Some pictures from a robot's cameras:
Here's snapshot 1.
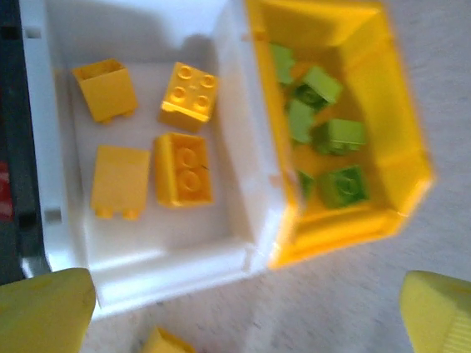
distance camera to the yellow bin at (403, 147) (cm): 23.5
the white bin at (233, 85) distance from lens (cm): 20.5
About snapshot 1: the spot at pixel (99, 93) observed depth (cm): 21.0
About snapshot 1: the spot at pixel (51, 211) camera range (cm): 14.5
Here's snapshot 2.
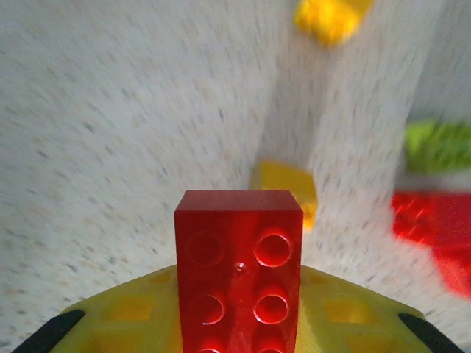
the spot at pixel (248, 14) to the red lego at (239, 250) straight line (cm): 15.1
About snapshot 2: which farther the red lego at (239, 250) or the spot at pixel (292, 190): spot at pixel (292, 190)
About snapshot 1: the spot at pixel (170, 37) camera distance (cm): 22.1
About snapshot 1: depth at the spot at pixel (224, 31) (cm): 20.6
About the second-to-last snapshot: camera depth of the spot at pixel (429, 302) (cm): 7.9
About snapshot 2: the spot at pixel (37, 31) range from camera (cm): 15.0
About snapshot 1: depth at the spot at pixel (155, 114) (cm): 24.5
